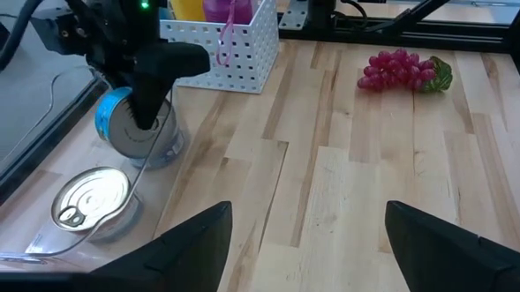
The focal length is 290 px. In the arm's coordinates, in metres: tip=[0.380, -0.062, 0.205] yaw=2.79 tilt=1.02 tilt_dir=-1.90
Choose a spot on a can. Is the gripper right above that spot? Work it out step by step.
Can: at (93, 198)
Spot straight below the gripper: below the image
Error right in the image ≈ -0.242 m
Error up in the image ≈ 0.117 m
Image right, in the arm's axes = (cos(yaw), sin(yaw)) = (cos(2.79), sin(2.79)) = (-0.939, 0.344)
Image up, in the arm's axes = (-sin(yaw), cos(yaw)) = (-0.344, -0.939)
Move = error right · image right + error up · image up = -0.242 · (-0.939, 0.344) + 0.117 · (-0.344, -0.939) = (0.187, -0.193) m
Target = tip + move = (0.380, -0.062) + (0.187, -0.193) = (0.567, -0.255) m
Distance to move = √(0.187² + (-0.193)²) = 0.269 m
Lined up (within 0.02 m)? 0.269 ≥ 0.02, so no
